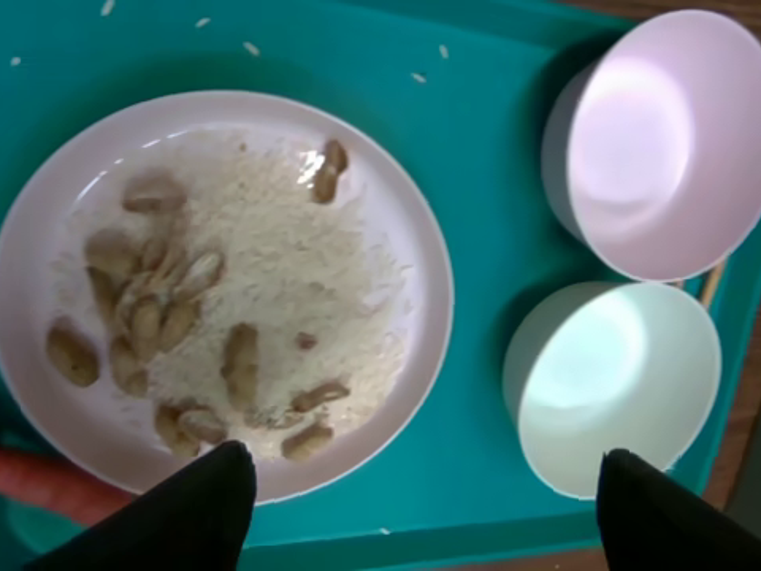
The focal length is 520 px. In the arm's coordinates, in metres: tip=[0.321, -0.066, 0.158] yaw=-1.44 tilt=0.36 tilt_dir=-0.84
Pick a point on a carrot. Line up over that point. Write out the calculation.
Carrot: at (34, 478)
Going straight down, the gripper lands at: (326, 278)
Error right in the picture ≈ -0.121 m
Error up in the picture ≈ -0.072 m
Picture right, in the arm's axes = (cos(yaw), sin(yaw)) = (cos(-1.44), sin(-1.44)) = (0.130, -0.991)
Picture up, in the arm's axes = (-sin(yaw), cos(yaw)) = (0.991, 0.130)
Move = error right * picture right + error up * picture up = -0.121 * (0.130, -0.991) + (-0.072) * (0.991, 0.130) = (-0.087, 0.111) m
New position = tip + move = (0.321, -0.066) + (-0.087, 0.111) = (0.234, 0.045) m
Distance to move = sqrt((-0.087)^2 + 0.111^2) = 0.141 m
Lined up before moving (within 0.02 m)? 0.141 >= 0.02, so no
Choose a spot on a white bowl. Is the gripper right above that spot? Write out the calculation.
White bowl: at (614, 354)
Going straight down, the gripper lands at: (326, 278)
Error right in the picture ≈ 0.169 m
Error up in the picture ≈ -0.058 m
Picture right, in the arm's axes = (cos(yaw), sin(yaw)) = (cos(-1.44), sin(-1.44)) = (0.130, -0.991)
Picture up, in the arm's axes = (-sin(yaw), cos(yaw)) = (0.991, 0.130)
Move = error right * picture right + error up * picture up = 0.169 * (0.130, -0.991) + (-0.058) * (0.991, 0.130) = (-0.036, -0.175) m
New position = tip + move = (0.321, -0.066) + (-0.036, -0.175) = (0.285, -0.241) m
Distance to move = sqrt((-0.036)^2 + (-0.175)^2) = 0.179 m
Lined up (within 0.02 m)? 0.179 >= 0.02, so no
